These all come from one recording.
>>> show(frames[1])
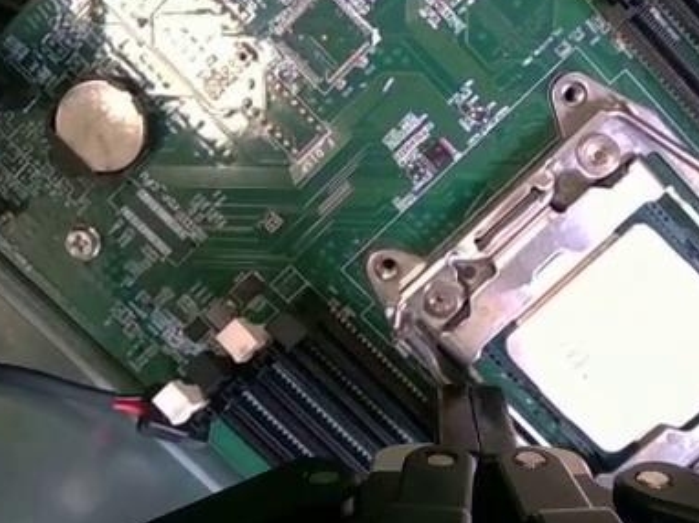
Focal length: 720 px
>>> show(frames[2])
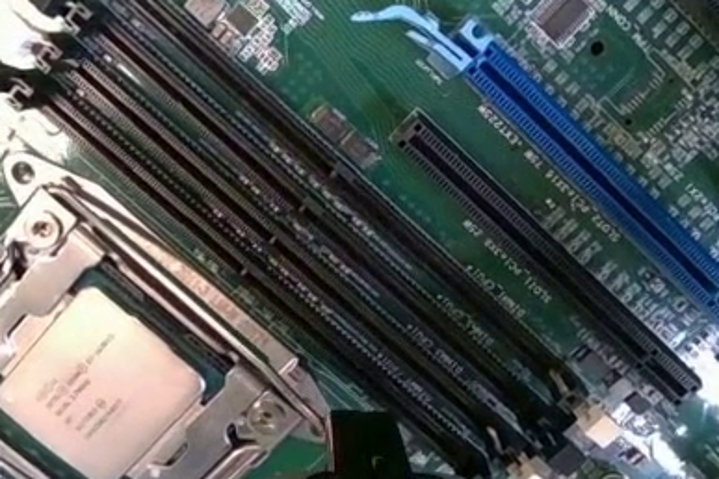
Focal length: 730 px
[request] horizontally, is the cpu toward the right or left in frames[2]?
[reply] left
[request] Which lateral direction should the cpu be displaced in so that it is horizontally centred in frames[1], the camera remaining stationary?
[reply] left
